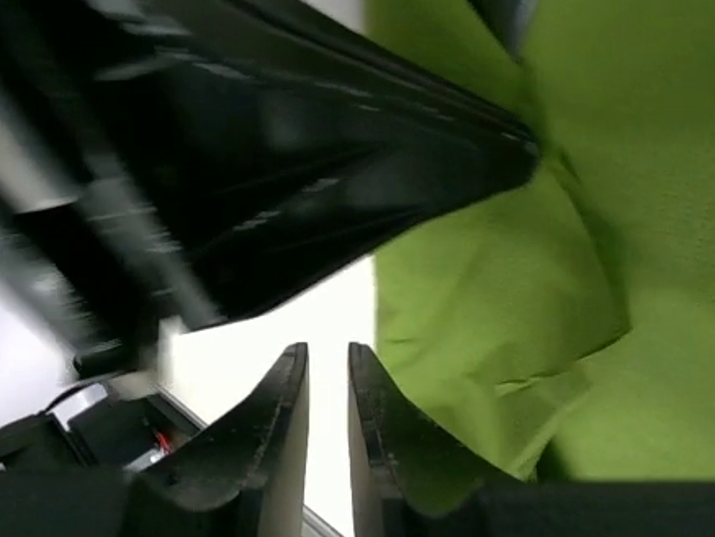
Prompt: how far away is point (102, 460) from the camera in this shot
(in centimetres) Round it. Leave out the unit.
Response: 52

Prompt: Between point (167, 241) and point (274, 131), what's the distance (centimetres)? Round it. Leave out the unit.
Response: 3

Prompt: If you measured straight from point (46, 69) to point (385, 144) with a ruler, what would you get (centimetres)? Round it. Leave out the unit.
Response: 6

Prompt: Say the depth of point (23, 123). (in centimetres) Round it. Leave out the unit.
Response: 10

